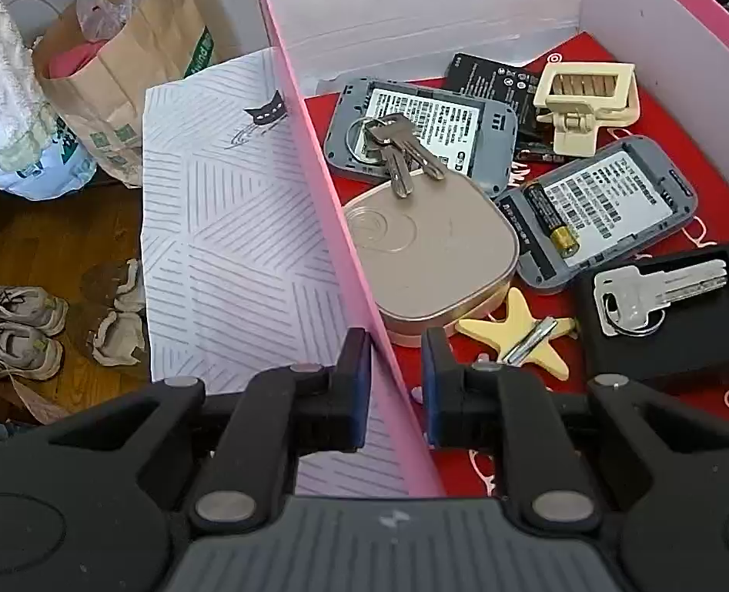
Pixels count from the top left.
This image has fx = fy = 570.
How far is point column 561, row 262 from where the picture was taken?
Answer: About 250 millimeters.
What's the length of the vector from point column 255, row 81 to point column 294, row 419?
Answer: About 305 millimeters.
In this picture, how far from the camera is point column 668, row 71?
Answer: About 265 millimeters.
